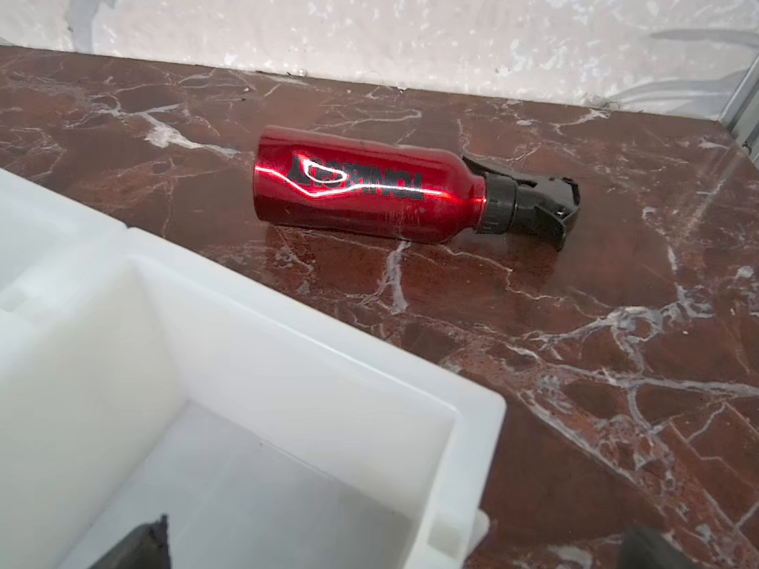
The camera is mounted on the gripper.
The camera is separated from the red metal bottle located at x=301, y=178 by 22.9 centimetres.
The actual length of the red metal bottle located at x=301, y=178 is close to 16.6 centimetres.
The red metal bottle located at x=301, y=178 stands 4.8 centimetres high.
